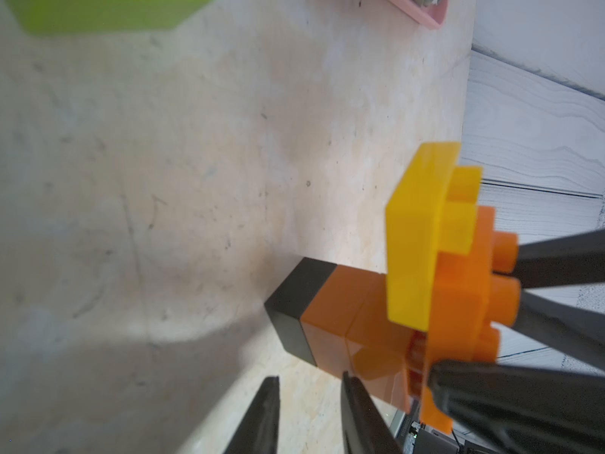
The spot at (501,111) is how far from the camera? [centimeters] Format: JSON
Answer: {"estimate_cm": 44.9}
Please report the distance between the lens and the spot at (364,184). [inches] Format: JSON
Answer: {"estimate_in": 6.4}
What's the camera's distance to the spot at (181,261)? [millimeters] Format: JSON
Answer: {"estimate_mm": 72}
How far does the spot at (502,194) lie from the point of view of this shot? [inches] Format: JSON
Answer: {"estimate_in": 18.5}
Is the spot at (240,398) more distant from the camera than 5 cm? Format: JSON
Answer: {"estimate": true}
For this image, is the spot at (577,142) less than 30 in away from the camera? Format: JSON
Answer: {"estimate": true}
